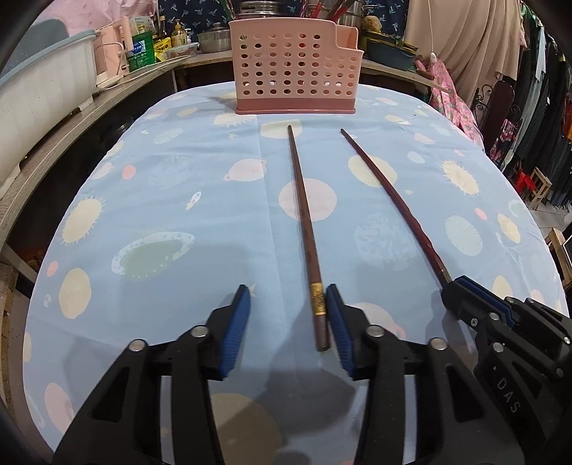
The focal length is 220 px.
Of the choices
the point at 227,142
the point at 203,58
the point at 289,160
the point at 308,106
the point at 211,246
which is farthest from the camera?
the point at 203,58

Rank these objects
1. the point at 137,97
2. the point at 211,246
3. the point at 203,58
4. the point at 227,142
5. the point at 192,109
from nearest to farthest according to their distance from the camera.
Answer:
1. the point at 211,246
2. the point at 227,142
3. the point at 192,109
4. the point at 137,97
5. the point at 203,58

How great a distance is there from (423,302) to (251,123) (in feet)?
0.885

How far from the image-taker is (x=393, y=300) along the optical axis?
0.408 feet

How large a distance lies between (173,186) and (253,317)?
0.470 ft

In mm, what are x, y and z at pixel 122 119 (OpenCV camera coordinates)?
(-491, -335, 454)

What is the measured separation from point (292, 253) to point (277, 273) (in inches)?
0.68

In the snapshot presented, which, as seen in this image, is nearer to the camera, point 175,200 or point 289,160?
point 175,200

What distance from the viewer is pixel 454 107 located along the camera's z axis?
69.3 centimetres

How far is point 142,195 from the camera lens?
17.8cm

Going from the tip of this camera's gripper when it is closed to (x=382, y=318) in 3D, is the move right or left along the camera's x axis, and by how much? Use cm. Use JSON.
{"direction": "right", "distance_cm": 5.9}

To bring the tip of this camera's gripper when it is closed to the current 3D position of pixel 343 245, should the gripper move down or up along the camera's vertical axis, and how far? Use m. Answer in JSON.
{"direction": "up", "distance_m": 0.025}

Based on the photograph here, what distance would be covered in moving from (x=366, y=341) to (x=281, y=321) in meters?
0.061

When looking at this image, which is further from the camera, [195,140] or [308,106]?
[308,106]

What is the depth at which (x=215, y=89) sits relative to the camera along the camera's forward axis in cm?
37.8

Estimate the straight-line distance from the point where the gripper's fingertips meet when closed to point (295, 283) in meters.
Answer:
0.007

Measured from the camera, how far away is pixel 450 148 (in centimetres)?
25.7

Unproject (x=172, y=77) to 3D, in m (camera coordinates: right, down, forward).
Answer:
(-0.400, -0.539, 0.549)

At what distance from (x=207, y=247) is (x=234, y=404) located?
0.104 m

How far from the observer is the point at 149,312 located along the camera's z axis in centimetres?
11.5

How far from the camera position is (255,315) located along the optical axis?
12.0 cm

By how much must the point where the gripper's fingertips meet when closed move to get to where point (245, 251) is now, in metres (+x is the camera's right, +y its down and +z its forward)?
(-0.028, -0.022, 0.015)

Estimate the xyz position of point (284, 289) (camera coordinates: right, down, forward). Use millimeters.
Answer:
(-1, 35, 130)

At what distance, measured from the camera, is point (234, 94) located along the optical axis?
1.131 ft

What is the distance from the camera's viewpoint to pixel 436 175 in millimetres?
208

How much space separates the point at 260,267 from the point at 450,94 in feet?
3.945

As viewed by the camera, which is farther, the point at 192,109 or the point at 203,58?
the point at 203,58
